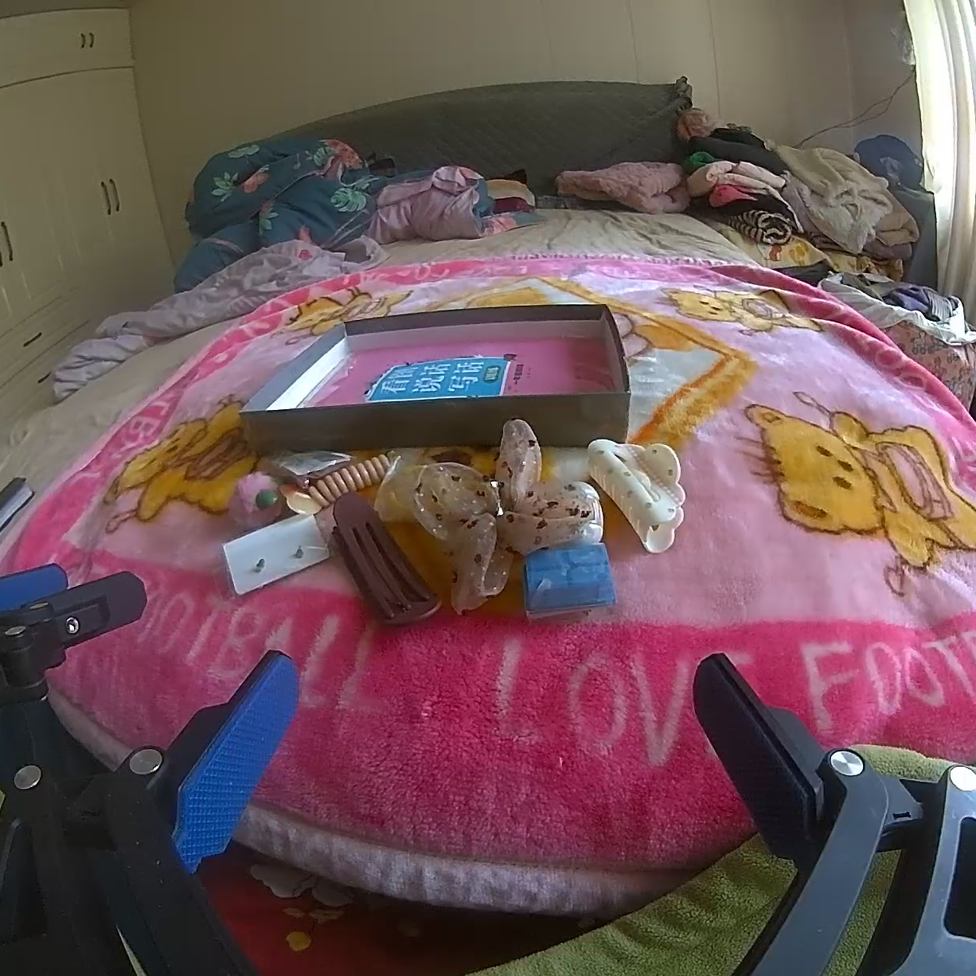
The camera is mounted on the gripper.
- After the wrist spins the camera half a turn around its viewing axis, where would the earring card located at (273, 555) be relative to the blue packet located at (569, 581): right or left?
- right
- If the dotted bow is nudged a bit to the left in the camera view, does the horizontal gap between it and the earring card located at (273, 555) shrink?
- yes
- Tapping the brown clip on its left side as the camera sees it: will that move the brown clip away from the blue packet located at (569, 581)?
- no
